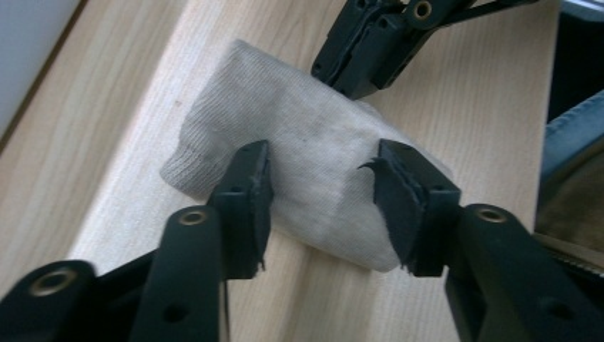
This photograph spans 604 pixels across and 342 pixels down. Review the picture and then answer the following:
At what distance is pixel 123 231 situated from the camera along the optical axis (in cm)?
12.2

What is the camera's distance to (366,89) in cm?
11.3

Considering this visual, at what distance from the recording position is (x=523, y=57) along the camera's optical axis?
0.146 m

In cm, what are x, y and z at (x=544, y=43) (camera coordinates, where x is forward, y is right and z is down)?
(14.8, 11.7, -6.1)

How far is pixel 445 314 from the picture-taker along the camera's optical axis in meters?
0.118

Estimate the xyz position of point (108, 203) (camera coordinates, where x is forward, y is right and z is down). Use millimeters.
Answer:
(125, -78, 13)

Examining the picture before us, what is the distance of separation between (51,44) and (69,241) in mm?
87

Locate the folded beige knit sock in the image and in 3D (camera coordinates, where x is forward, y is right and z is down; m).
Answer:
[299,163], at (0.098, -0.001, -0.003)

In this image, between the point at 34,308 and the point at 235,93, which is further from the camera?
the point at 235,93

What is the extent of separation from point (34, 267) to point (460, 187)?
17.3 centimetres

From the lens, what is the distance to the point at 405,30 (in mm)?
94

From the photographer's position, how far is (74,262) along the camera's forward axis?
6.0 cm

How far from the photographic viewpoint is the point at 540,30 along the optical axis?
0.149m

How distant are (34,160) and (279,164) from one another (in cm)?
11.0

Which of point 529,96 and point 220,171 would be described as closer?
point 220,171

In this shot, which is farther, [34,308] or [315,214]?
[315,214]

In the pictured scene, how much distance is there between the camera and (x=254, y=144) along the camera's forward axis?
9.2cm

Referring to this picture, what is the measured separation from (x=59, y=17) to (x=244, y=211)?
0.445 ft
